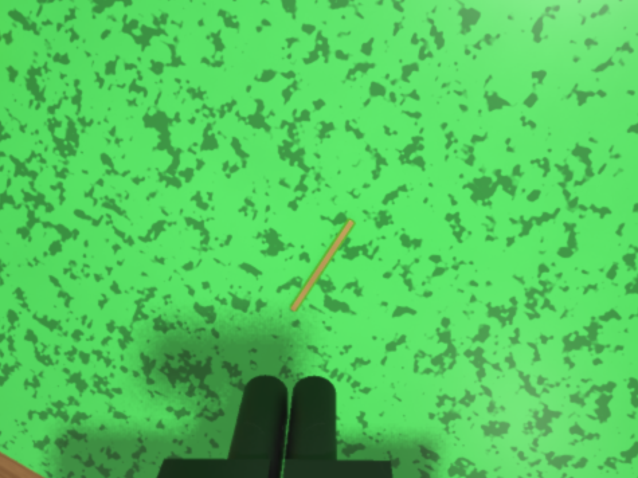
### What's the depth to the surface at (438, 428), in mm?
Approx. 232 mm.

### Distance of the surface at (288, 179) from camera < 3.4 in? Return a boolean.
False

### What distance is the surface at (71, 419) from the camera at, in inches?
Approx. 10.4 in.

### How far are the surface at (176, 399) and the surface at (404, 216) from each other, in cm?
Approx. 12.9 cm.

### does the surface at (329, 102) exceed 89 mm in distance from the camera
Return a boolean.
True

